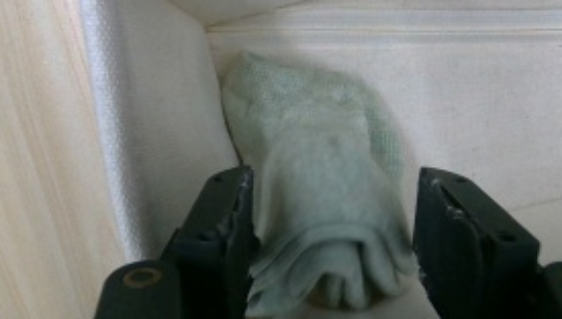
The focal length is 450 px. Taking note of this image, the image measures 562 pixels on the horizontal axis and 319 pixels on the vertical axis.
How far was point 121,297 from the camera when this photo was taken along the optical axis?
64 mm

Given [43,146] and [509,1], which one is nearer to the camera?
[509,1]

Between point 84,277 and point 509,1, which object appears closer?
point 509,1

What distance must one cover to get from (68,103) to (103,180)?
0.117 feet

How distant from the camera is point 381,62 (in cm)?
17.0

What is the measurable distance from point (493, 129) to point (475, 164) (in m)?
0.015

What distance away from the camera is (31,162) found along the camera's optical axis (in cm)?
19.6

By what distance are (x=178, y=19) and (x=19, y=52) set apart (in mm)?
101

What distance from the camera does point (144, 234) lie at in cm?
7.2

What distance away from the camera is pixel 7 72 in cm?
19.1

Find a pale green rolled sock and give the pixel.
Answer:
(319, 207)

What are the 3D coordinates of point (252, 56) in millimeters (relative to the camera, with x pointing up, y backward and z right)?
(39, -169, -11)

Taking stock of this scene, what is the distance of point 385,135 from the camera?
171 mm

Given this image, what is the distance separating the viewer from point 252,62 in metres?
0.167

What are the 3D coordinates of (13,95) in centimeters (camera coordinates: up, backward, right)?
(2.7, -19.2, -11.3)

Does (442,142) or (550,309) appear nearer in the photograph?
(550,309)

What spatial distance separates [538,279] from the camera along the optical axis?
6.7cm

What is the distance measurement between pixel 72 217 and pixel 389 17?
6.21 inches
